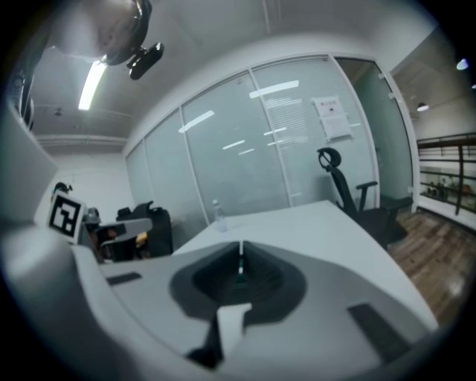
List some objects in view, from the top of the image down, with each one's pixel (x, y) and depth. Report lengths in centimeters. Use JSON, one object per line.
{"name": "white paper notice", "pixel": [334, 120], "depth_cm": 84.3}
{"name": "clear plastic bottle", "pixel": [222, 225], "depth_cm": 74.8}
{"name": "black office chair", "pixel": [159, 239], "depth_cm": 73.7}

